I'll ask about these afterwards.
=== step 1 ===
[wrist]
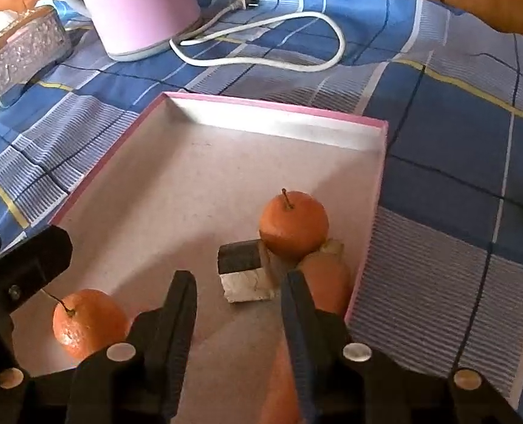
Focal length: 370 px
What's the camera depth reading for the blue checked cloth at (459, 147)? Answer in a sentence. The range from the camera to the blue checked cloth at (459, 147) is 10.2 in.
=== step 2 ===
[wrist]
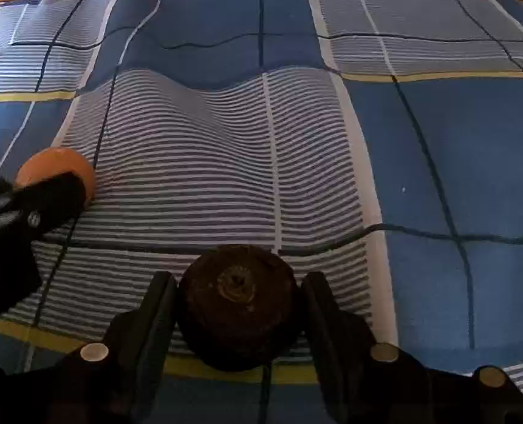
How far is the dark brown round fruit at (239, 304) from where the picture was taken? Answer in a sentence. The range from the camera to the dark brown round fruit at (239, 304) is 4.2 in.
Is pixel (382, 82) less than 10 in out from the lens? Yes.
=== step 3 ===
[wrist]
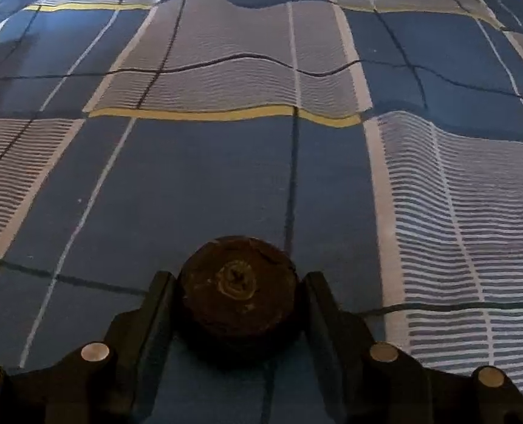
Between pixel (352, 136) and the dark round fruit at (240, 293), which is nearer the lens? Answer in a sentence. Of the dark round fruit at (240, 293) and pixel (352, 136), the one in front from the camera's view is the dark round fruit at (240, 293).
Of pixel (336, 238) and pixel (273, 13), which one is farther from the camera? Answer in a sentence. Of pixel (273, 13) and pixel (336, 238), the camera is farther from pixel (273, 13).
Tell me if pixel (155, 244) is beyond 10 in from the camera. No.
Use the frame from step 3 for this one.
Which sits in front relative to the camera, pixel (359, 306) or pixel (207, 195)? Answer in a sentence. Weighing pixel (359, 306) against pixel (207, 195) for camera distance, the nearer is pixel (359, 306).
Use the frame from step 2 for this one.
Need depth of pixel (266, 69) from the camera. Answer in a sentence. Measured from the camera, pixel (266, 69) is 7.9 in away.
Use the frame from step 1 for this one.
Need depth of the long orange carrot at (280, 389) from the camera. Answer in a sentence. The image puts the long orange carrot at (280, 389) at a depth of 5.9 in.
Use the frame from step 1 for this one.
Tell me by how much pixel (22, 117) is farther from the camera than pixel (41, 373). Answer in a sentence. From the viewpoint, pixel (22, 117) is farther than pixel (41, 373) by approximately 8.9 in.
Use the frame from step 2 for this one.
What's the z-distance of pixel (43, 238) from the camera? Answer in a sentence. The z-distance from the camera to pixel (43, 238) is 6.1 in.
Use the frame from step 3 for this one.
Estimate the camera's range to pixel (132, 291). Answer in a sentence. From where the picture was taken, pixel (132, 291) is about 5.3 in away.
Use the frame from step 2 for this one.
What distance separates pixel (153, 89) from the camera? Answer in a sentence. Along the camera's viewing axis, pixel (153, 89) is 7.4 in out.
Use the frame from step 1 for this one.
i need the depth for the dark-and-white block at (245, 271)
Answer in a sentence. The distance from the camera to the dark-and-white block at (245, 271) is 7.1 in.
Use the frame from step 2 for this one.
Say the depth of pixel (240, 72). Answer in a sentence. Pixel (240, 72) has a depth from the camera of 8.0 in.
